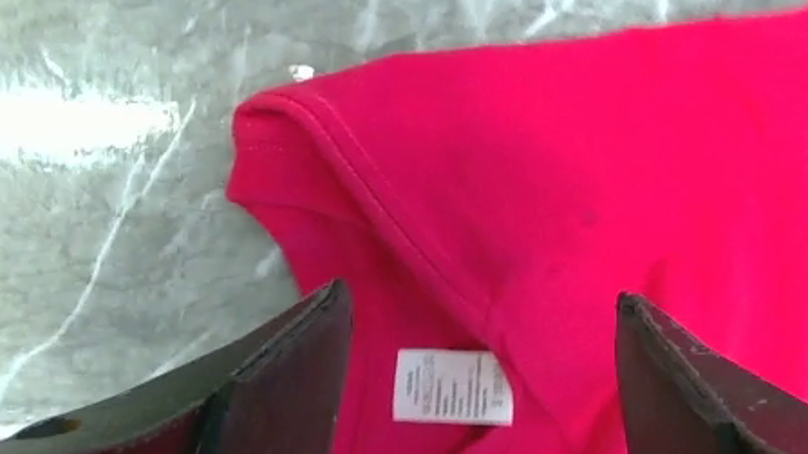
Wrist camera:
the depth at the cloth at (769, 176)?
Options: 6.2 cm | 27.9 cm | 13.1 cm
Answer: 27.9 cm
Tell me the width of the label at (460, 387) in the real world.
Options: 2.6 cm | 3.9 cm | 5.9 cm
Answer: 2.6 cm
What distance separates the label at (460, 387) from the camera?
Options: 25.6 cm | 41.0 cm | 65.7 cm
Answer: 25.6 cm
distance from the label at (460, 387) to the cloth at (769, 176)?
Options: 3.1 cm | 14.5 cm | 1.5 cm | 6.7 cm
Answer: 14.5 cm
